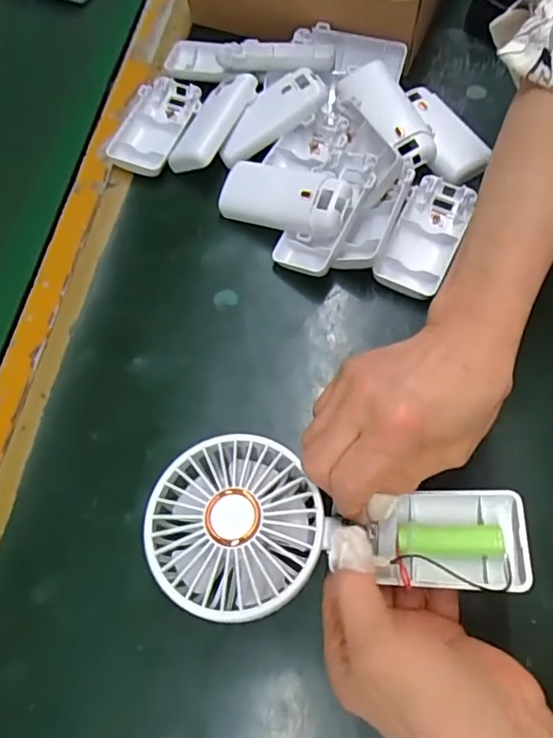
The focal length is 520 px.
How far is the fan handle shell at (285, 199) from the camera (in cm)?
36.6
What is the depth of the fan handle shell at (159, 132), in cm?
41.5
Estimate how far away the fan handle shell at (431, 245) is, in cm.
36.4
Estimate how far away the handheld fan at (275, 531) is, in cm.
25.3
